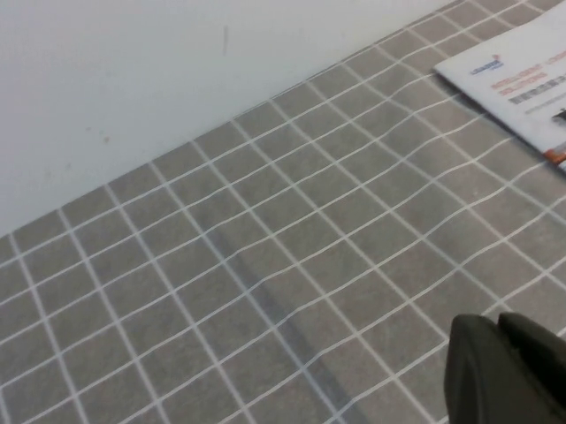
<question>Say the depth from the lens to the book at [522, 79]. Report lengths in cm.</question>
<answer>Roughly 54.0 centimeters.</answer>
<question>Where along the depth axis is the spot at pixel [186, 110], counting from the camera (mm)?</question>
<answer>Roughly 547 millimeters.</answer>
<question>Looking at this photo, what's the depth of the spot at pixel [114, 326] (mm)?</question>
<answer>Roughly 431 millimeters.</answer>
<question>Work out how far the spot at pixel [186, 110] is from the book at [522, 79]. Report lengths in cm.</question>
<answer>Roughly 34.0 centimeters.</answer>
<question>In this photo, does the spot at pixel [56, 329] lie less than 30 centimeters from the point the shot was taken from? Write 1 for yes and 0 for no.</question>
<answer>0</answer>
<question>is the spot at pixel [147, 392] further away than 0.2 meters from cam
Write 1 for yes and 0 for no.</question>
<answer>1</answer>
